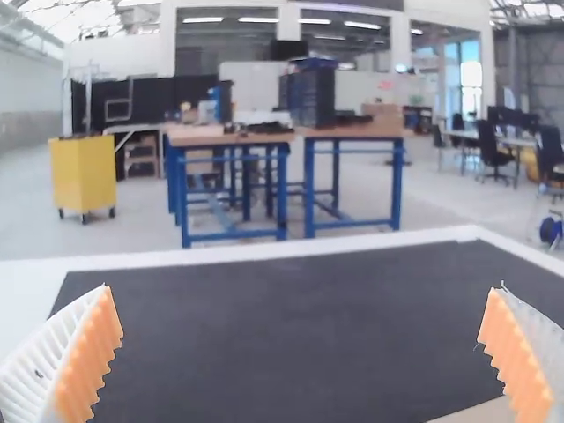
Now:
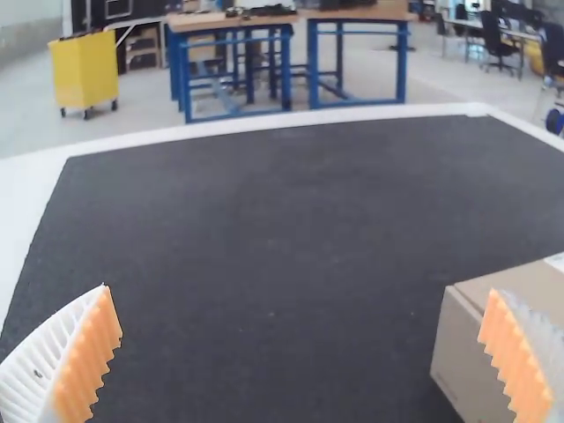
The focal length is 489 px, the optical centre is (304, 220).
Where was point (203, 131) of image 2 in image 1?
[200, 258]
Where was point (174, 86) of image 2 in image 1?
[171, 199]
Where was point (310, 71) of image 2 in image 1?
[306, 190]
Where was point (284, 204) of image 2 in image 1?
[278, 339]
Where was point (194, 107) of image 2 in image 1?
[191, 223]
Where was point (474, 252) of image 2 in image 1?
[458, 382]
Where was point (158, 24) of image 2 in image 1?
[157, 132]
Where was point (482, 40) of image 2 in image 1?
[478, 151]
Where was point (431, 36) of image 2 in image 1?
[427, 149]
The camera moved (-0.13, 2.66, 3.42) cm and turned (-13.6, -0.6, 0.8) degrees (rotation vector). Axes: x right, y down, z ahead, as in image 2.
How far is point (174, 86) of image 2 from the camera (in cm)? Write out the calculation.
In image 1: (171, 199)
Lens distortion: too large to triangulate
Depth by eye ≈ 445.0 cm
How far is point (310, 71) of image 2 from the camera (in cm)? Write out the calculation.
In image 1: (306, 190)
Lens distortion: too large to triangulate
Depth by eye ≈ 317.8 cm
